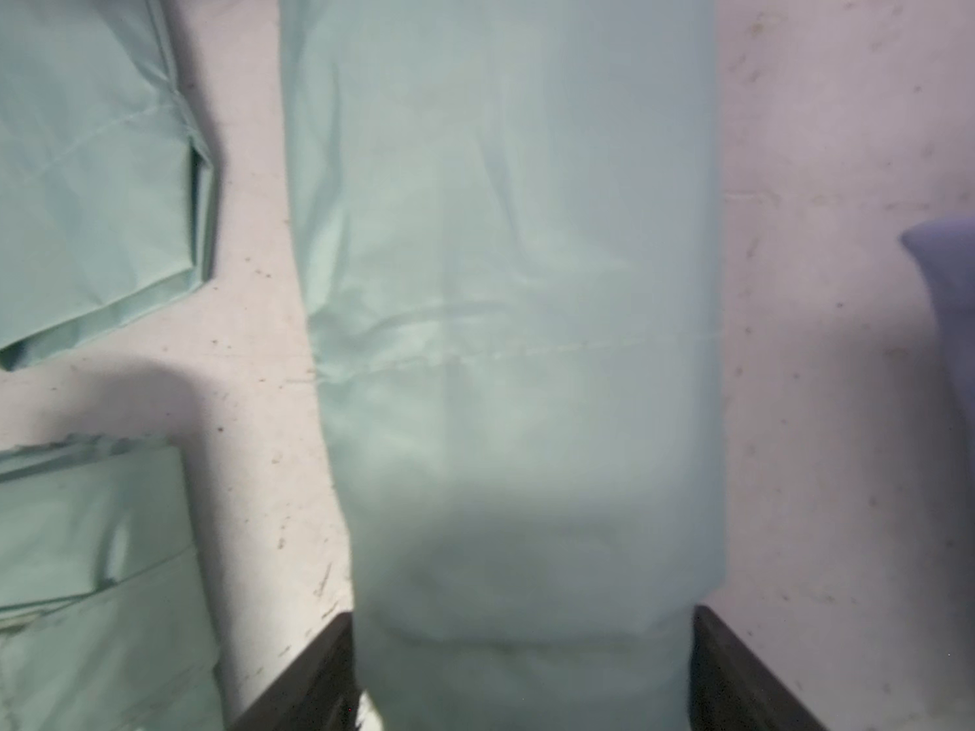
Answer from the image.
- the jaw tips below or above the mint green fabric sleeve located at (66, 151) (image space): Below.
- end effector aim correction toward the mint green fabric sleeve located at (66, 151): Left 12.6 cm / up 8.8 cm.
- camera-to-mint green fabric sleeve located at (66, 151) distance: 12.1 cm.
